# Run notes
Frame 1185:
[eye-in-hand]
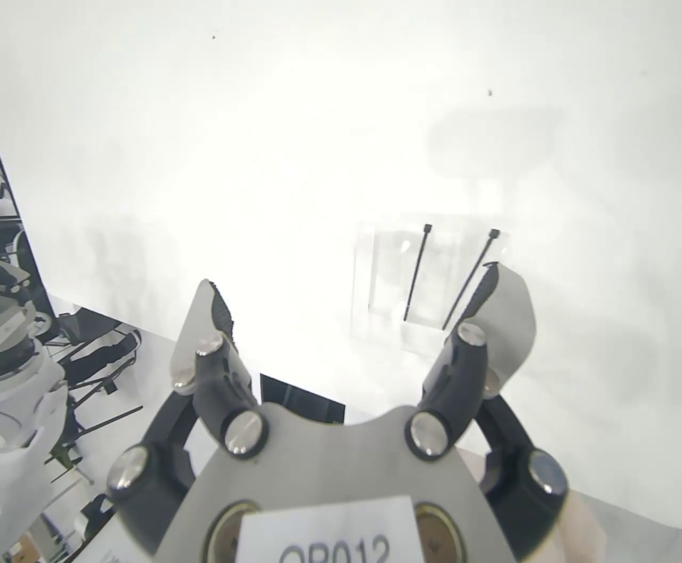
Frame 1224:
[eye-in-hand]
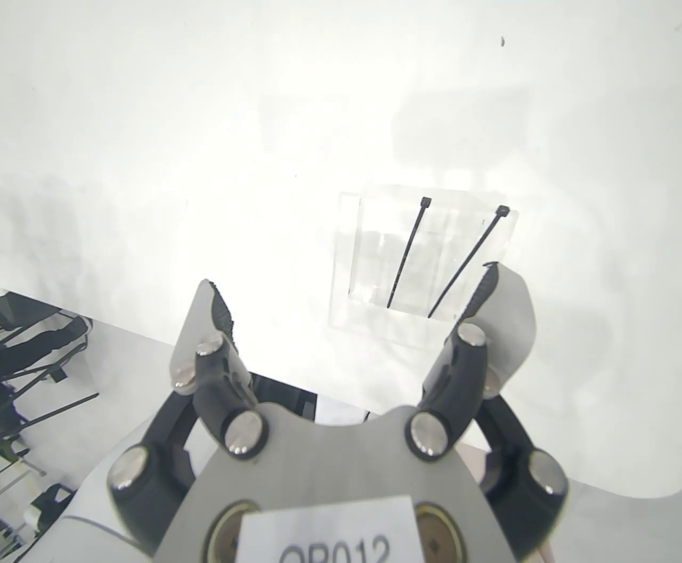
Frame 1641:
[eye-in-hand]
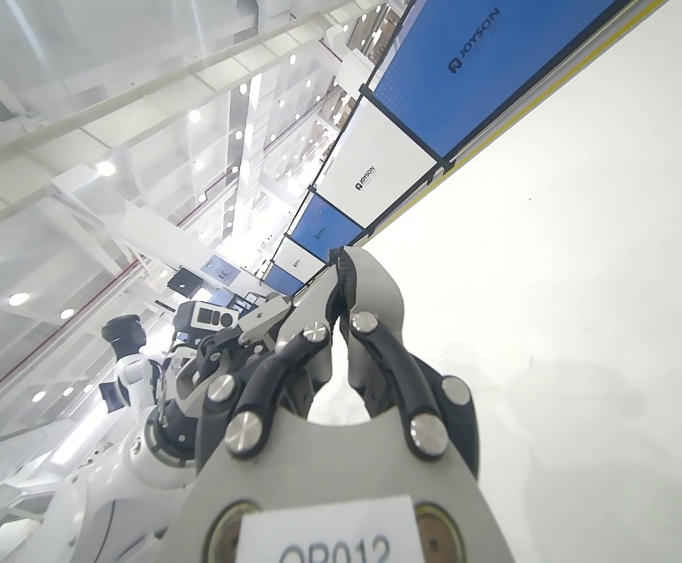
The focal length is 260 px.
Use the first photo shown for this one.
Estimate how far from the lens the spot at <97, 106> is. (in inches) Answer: The camera is 11.9 inches from the spot at <97, 106>.
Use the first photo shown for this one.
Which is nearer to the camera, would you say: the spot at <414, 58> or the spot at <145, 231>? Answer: Going with the spot at <414, 58>.
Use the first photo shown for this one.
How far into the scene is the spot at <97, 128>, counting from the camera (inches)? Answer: The spot at <97, 128> sits about 12.3 inches away.
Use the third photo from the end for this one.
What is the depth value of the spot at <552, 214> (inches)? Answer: About 6.2 inches.
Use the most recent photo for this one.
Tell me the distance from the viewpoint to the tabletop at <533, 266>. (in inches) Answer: Maybe 8.0 inches.
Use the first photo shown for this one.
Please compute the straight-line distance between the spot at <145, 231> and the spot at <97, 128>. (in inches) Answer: Roughly 5.7 inches.
